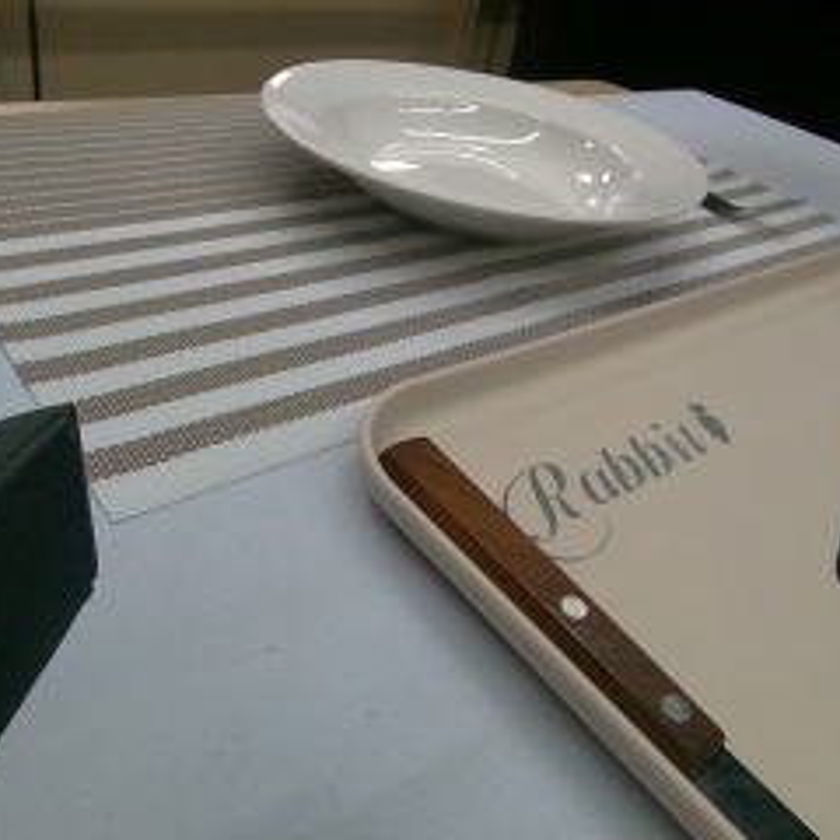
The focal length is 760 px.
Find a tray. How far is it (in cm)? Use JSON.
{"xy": [764, 351], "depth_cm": 29.4}
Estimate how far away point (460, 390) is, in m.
0.23
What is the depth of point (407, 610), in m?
0.17
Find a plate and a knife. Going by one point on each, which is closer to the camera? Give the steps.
Plate: pixel (484, 141), depth ≈ 42.6 cm
Knife: pixel (554, 607), depth ≈ 16.0 cm
Depths: 16.0 < 42.6
Closer to the camera: knife
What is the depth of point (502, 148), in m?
0.42
